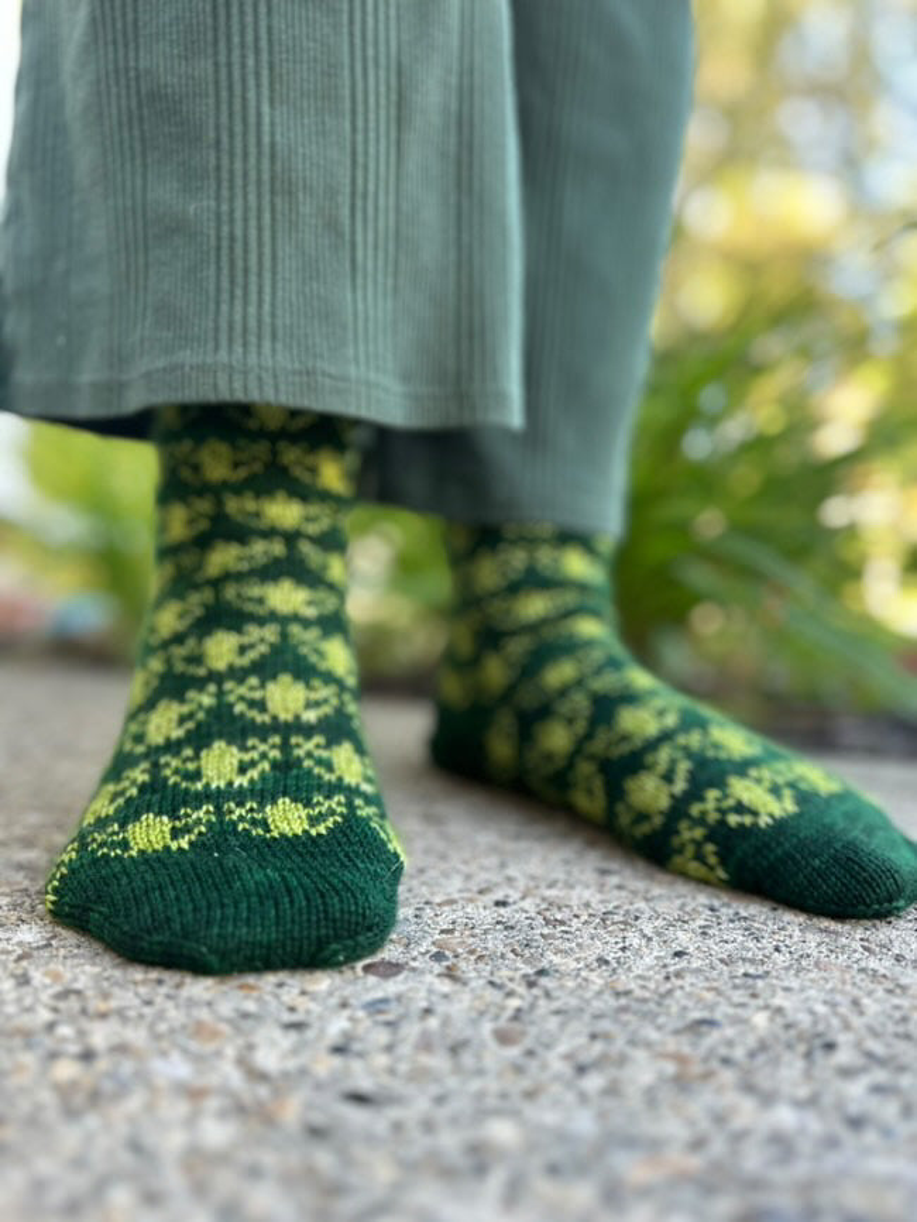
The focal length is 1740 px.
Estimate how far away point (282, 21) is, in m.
0.477
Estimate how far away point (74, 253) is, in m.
0.522
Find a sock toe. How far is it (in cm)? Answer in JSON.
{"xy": [239, 905], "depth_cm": 43.8}
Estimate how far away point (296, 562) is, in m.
0.534
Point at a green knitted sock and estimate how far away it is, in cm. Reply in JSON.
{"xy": [241, 721], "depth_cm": 50.3}
